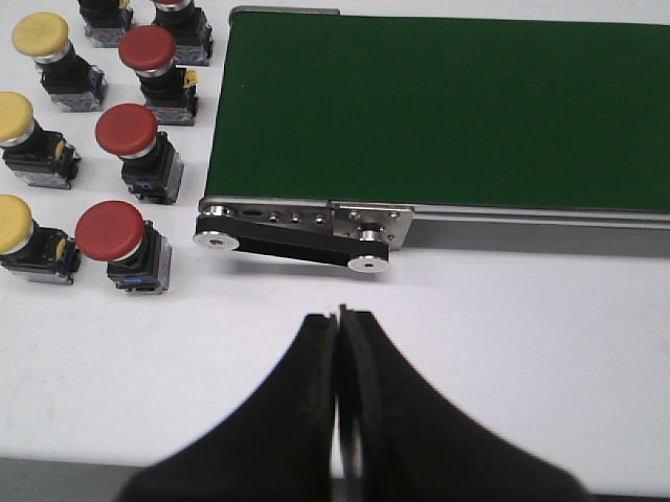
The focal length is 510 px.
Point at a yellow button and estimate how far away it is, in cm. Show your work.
Pixel: (40, 33)
Edge pixels: (13, 33), (67, 33)
Size in the image = 67 - 13 = 54 px
Real size ~ 3.7 cm
Distance from the camera = focal length * real size / size in the image = 510 * 3.7 / 54 = 34.9 cm
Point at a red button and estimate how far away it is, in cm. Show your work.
Pixel: (110, 229)
Edge pixels: (75, 231), (143, 231)
Size in the image = 143 - 75 = 68 px
Real size ~ 3.8 cm
Distance from the camera = focal length * real size / size in the image = 510 * 3.8 / 68 = 28.5 cm
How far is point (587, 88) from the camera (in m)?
0.343
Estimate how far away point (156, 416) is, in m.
0.328
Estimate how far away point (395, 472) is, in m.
0.063
